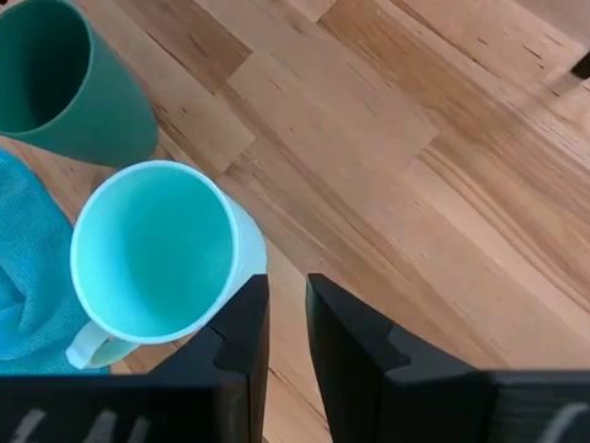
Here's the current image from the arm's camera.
Of the two candidates, the teal cup at (55, 97) and the light turquoise mug, the one nearest the TCP is the light turquoise mug.
